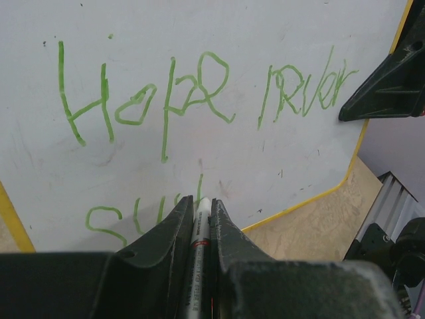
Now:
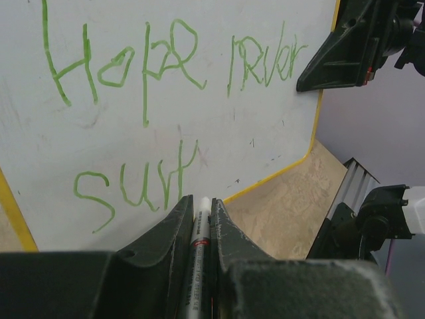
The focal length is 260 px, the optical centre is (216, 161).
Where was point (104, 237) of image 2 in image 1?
hidden
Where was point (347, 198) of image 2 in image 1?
[380, 217]
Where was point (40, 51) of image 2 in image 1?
[55, 94]
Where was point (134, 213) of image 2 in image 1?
hidden
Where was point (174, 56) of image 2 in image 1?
[201, 90]
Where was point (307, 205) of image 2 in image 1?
[336, 224]
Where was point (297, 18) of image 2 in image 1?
[350, 42]
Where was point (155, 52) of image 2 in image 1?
[180, 87]
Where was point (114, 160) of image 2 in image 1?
[128, 195]
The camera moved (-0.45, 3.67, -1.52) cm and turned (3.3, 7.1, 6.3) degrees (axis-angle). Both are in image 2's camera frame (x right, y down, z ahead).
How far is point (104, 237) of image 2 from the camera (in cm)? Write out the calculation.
Match in image 1: hidden, so can't triangulate
Estimated depth ~ 17.8 cm
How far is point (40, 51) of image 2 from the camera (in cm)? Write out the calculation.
Match in image 1: (55, 94)
Lens distortion: small
Without the rotation = (55, 94) rotated by (-3.3, -7.1, -6.3) degrees = (2, 126)
Parallax in y = 126 - 51 = 75 px
Pixels from centre = 126 - 161 = -35 px
Depth = (focal length * move down - pixels from centre * move ahead) / parallax = (260 * 3.67 - (-35) * (-1.52)) / 75 = (954.2 - 53.2) / 75 = 901 / 75 = 12.0 cm
